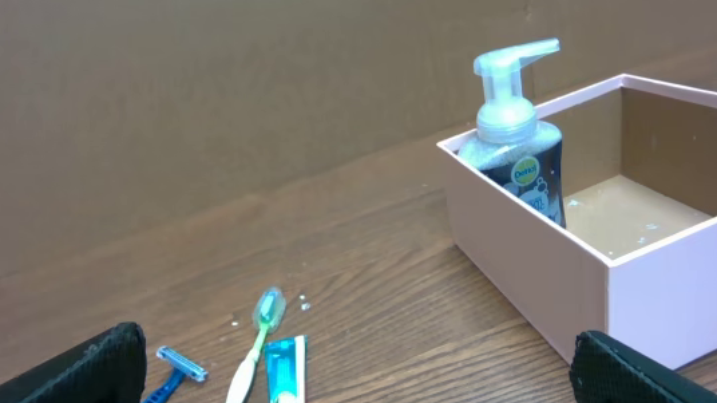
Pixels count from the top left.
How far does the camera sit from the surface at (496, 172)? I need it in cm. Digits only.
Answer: 30.9
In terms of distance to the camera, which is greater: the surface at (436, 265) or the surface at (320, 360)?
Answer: surface at (436, 265)
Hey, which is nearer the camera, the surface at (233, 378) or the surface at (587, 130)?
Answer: surface at (233, 378)
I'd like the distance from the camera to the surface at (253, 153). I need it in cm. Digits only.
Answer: 58.4
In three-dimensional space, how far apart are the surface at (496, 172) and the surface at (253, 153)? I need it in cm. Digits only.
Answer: 36.7
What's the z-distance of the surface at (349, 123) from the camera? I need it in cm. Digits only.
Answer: 59.3
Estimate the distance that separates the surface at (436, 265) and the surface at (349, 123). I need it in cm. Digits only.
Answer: 27.9
